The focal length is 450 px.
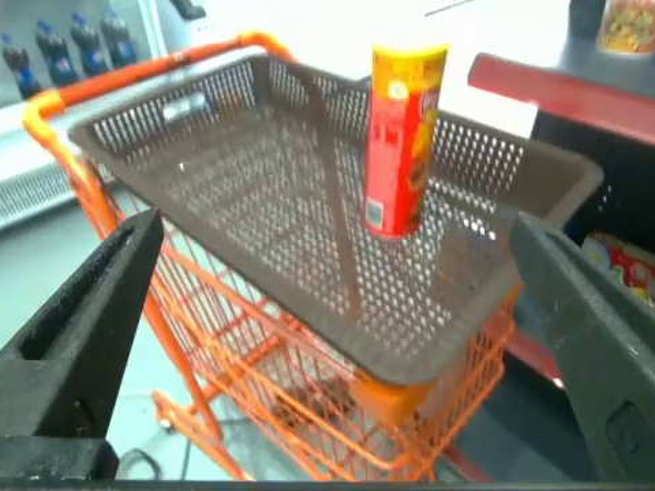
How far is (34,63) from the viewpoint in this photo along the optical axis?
1.297 meters

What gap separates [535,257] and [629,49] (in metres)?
0.556

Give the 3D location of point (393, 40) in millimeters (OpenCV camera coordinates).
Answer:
(53, -164, 363)

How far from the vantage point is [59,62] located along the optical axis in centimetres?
130.0

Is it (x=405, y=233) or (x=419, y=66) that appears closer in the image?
(x=419, y=66)

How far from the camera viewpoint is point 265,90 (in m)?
0.684

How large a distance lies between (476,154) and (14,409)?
535mm

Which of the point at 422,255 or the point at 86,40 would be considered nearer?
the point at 422,255

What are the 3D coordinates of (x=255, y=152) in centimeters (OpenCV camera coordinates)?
(-9.7, -12.7, 61.0)

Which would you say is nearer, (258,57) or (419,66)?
(419,66)

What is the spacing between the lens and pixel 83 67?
4.461ft

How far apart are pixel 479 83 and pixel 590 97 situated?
0.122 meters

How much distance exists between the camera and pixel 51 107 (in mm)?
511

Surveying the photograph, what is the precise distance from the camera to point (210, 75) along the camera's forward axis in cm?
63.6

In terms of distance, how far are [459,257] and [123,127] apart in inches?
17.66

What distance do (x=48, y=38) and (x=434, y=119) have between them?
4.404ft

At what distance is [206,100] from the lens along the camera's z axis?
2.114 ft

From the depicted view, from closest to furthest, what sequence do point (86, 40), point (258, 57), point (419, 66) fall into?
point (419, 66)
point (258, 57)
point (86, 40)

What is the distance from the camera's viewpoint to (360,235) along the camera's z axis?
49.6 cm

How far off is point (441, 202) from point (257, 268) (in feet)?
0.842

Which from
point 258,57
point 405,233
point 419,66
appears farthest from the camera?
point 258,57

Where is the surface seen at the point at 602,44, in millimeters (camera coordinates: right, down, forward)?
(318, -233, 538)

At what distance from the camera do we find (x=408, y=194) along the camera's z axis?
452 millimetres
